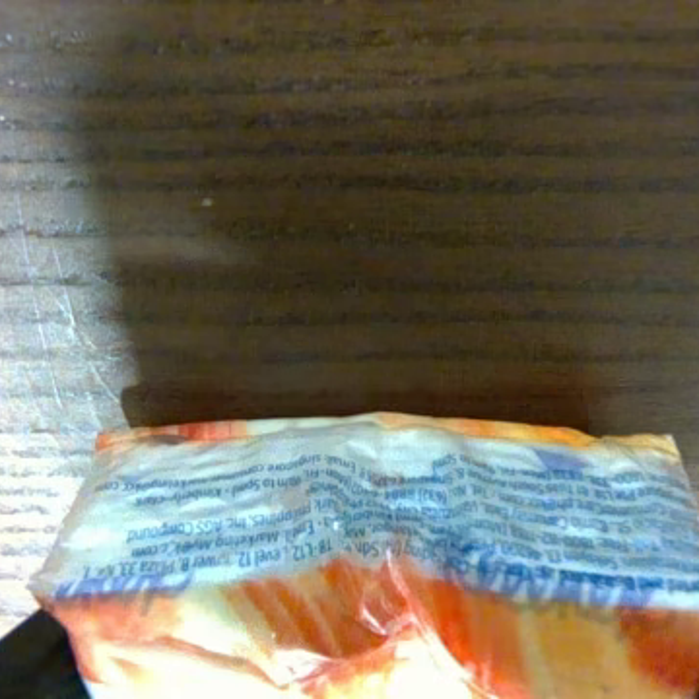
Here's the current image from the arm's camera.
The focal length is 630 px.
the orange-red snack packet located at (x=385, y=554) separation from fingertips: 4 centimeters
